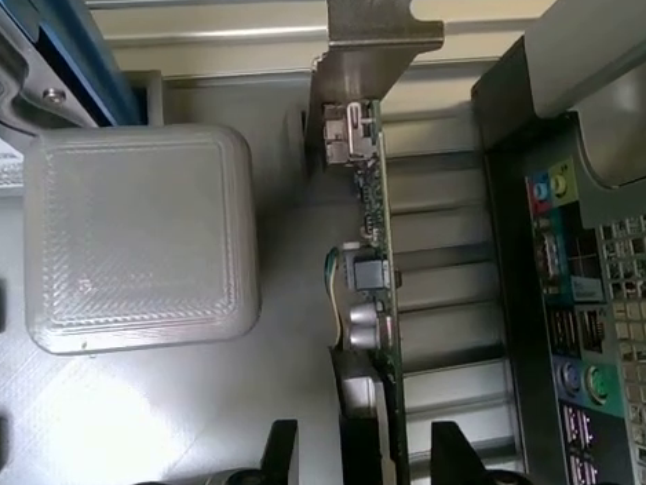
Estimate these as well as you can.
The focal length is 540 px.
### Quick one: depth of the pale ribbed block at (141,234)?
65 millimetres, roughly.

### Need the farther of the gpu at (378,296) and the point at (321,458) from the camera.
The point at (321,458) is the more distant one.

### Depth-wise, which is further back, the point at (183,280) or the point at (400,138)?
The point at (400,138) is farther.

